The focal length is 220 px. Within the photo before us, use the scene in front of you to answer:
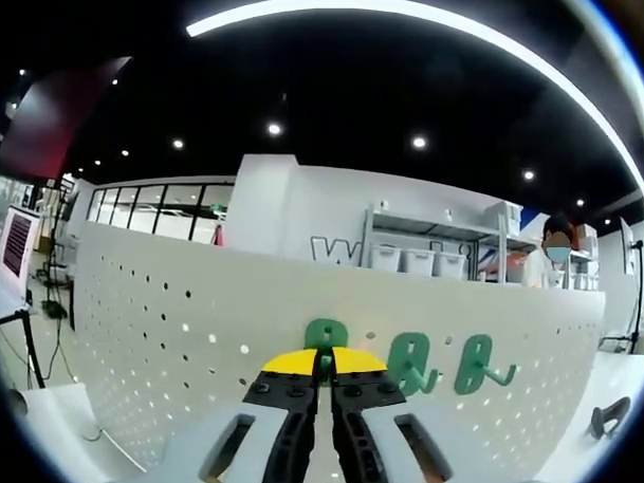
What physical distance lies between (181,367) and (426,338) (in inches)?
7.04

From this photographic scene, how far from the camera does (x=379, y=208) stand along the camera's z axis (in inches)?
79.94

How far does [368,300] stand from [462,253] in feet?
9.53

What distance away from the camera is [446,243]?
8.116 ft

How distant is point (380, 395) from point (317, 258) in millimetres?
2536

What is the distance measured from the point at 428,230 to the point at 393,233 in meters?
0.43

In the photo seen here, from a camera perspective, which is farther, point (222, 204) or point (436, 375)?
point (222, 204)

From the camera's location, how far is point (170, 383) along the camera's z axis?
127 mm

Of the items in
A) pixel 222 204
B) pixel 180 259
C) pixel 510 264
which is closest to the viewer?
pixel 180 259

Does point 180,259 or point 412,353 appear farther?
point 180,259

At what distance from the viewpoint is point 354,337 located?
0.12 m

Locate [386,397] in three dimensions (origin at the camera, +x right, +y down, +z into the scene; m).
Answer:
(0.022, 0.053, 0.059)

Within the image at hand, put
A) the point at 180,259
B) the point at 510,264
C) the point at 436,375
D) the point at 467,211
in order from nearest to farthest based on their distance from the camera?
1. the point at 436,375
2. the point at 180,259
3. the point at 510,264
4. the point at 467,211

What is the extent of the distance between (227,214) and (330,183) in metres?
1.34

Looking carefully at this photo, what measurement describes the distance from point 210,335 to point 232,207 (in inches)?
106.02

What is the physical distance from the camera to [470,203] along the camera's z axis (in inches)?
100.34

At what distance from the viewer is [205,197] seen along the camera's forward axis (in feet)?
11.30

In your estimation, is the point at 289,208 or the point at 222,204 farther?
the point at 222,204

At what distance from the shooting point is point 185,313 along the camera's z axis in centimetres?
13.6

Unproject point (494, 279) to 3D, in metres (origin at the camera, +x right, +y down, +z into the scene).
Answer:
(1.974, 0.429, 1.979)

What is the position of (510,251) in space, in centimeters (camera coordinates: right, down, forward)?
(248.2, 11.4, 217.8)

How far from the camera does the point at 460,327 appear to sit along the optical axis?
0.375 ft

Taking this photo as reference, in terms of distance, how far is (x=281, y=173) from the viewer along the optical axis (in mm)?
2619
